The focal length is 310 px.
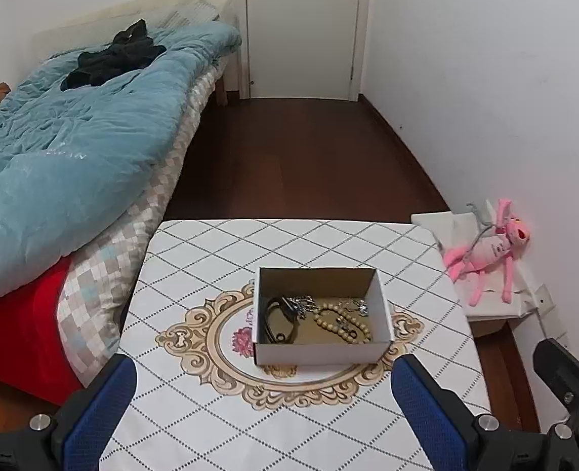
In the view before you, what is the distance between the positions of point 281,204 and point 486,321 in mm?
929

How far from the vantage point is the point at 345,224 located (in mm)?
609

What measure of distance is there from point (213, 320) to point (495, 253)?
2.818ft

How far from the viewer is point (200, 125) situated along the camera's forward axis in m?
1.86

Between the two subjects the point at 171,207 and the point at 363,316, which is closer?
the point at 363,316

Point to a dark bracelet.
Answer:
(277,322)

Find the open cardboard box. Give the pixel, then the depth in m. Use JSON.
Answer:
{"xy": [323, 352], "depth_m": 0.367}

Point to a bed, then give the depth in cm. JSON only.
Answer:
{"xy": [22, 185], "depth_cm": 38.6}

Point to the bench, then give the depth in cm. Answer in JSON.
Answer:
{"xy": [310, 454], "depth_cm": 31.2}

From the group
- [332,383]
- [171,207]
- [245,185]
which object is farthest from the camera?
[245,185]

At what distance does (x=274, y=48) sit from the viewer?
195.0cm

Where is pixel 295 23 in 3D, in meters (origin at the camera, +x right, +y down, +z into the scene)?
(0.081, -1.498, 1.818)

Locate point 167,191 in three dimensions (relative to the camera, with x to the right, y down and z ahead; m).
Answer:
(-0.290, -0.109, 0.704)

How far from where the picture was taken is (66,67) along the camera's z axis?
4.129 ft

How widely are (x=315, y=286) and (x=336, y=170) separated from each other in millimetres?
1190

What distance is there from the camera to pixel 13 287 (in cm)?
34.9

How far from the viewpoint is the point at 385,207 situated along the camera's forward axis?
1.38 m

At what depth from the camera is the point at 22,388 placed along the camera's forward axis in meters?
0.46

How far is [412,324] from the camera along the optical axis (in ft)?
1.49

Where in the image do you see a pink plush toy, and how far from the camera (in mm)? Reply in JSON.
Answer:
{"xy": [492, 246], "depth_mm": 829}

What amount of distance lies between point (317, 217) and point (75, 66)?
63.40 inches

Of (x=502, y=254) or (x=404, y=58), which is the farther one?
(x=404, y=58)
